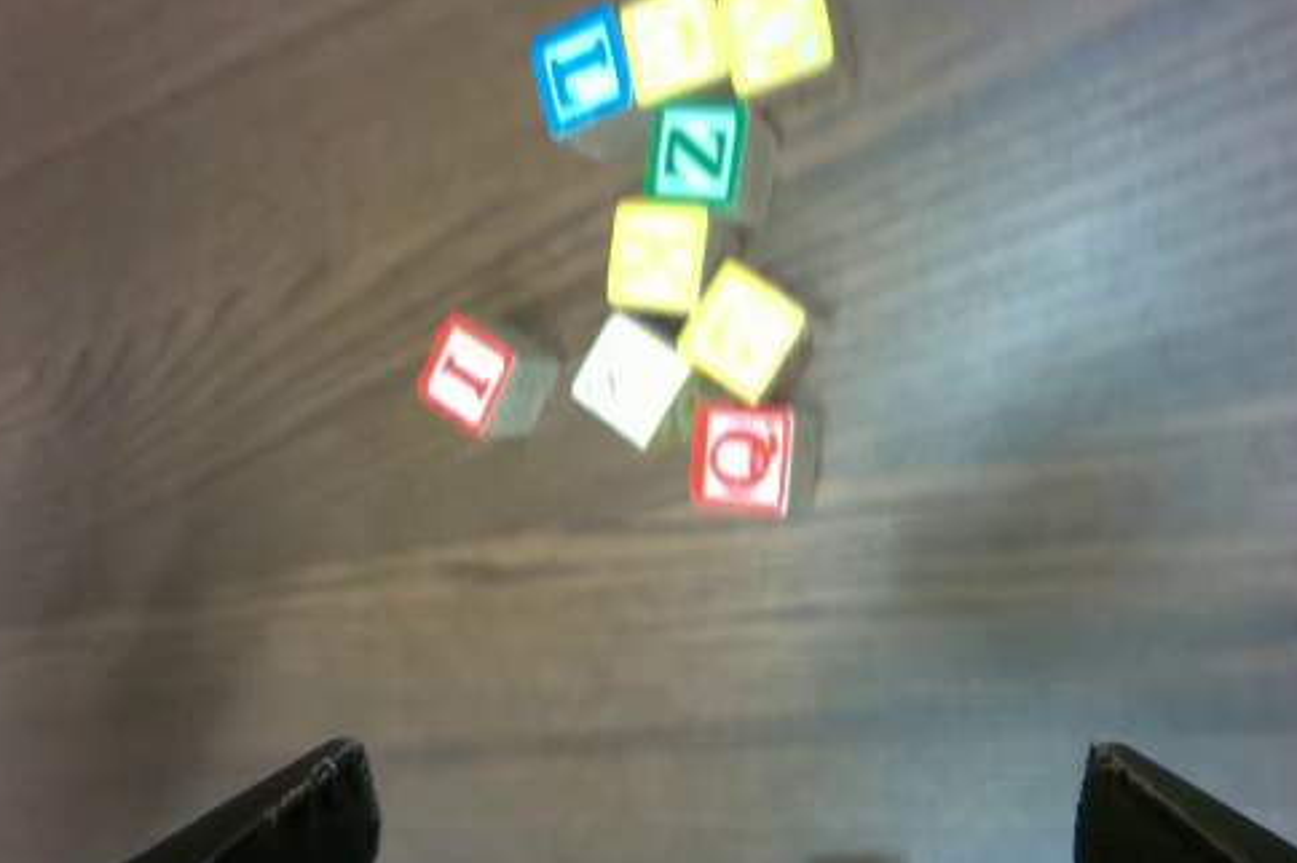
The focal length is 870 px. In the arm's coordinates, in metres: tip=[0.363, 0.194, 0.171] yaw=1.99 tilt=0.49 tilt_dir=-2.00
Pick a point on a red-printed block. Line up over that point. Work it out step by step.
Red-printed block: pixel (748, 438)
Going straight down, the gripper lands at: (921, 549)
Offset right in the picture ≈ -0.046 m
Offset up in the picture ≈ 0.034 m
Picture right, in the arm's axes = (cos(yaw), sin(yaw)) = (cos(1.99), sin(1.99)) = (-0.407, 0.913)
Picture up, in the arm's axes = (-sin(yaw), cos(yaw)) = (-0.913, -0.407)
Move = offset right · picture right + offset up · picture up = -0.046 · (-0.407, 0.913) + 0.034 · (-0.913, -0.407) = (-0.012, -0.056) m
Target = tip + move = (0.363, 0.194) + (-0.012, -0.056) = (0.351, 0.138) m
Distance to move = √((-0.012)² + (-0.056)²) = 0.057 m
Lined up before the move (within 0.02 m)? 0.057 ≥ 0.02, so no
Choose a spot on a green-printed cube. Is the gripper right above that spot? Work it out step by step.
Green-printed cube: pixel (714, 140)
Going straight down, the gripper lands at: (921, 549)
Offset right in the picture ≈ -0.057 m
Offset up in the picture ≈ 0.120 m
Picture right, in the arm's axes = (cos(yaw), sin(yaw)) = (cos(1.99), sin(1.99)) = (-0.407, 0.913)
Picture up, in the arm's axes = (-sin(yaw), cos(yaw)) = (-0.913, -0.407)
Move = offset right · picture right + offset up · picture up = -0.057 · (-0.407, 0.913) + 0.120 · (-0.913, -0.407) = (-0.086, -0.101) m
Target = tip + move = (0.363, 0.194) + (-0.086, -0.101) = (0.277, 0.093) m
Distance to move = √((-0.086)² + (-0.101)²) = 0.133 m
Lined up (within 0.02 m)? 0.133 ≥ 0.02, so no
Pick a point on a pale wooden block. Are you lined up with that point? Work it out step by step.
Pale wooden block: pixel (489, 379)
Going straight down, the gripper lands at: (921, 549)
Offset right in the picture ≈ -0.134 m
Offset up in the picture ≈ 0.052 m
Picture right, in the arm's axes = (cos(yaw), sin(yaw)) = (cos(1.99), sin(1.99)) = (-0.407, 0.913)
Picture up, in the arm's axes = (-sin(yaw), cos(yaw)) = (-0.913, -0.407)
Move = offset right · picture right + offset up · picture up = -0.134 · (-0.407, 0.913) + 0.052 · (-0.913, -0.407) = (0.007, -0.144) m
Target = tip + move = (0.363, 0.194) + (0.007, -0.144) = (0.370, 0.050) m
Distance to move = √(0.007² + (-0.144)²) = 0.144 m
Lined up (within 0.02 m)? 0.144 ≥ 0.02, so no
